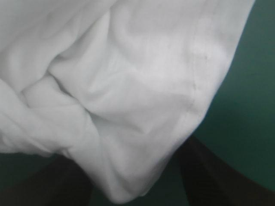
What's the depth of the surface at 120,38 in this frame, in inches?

Maybe 3.7 in.

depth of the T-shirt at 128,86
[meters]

The depth is 0.095 m.

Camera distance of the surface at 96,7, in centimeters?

The camera is 8.9 cm from the surface at 96,7.

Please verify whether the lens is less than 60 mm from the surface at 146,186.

no

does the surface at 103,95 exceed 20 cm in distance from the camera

no

